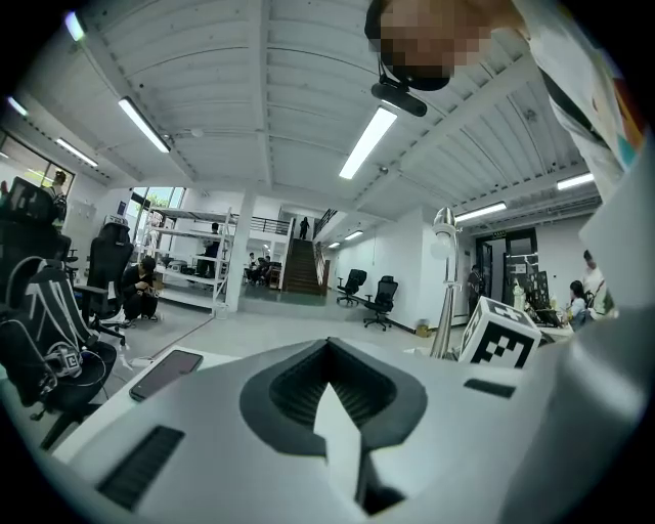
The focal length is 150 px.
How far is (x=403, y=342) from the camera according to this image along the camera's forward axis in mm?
2496

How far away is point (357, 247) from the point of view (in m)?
5.779

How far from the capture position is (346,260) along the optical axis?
6.395 metres

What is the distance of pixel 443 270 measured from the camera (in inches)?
128.36

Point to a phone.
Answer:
(165, 374)

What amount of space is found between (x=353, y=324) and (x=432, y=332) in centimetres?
188.2

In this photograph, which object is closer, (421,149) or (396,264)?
(421,149)

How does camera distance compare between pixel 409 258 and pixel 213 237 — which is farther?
pixel 409 258

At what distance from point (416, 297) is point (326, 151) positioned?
3297 mm

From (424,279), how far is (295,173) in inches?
137.81

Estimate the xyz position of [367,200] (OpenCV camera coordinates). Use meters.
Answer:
(0.863, -1.359, 3.144)

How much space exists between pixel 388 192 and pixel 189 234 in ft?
13.645

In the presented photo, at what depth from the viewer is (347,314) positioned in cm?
364.4

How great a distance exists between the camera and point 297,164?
8.294ft

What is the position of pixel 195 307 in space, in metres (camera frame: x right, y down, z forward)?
(-2.598, 0.882, 2.444)

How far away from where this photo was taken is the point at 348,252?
6306mm

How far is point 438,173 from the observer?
84.41 inches

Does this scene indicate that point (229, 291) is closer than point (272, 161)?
No
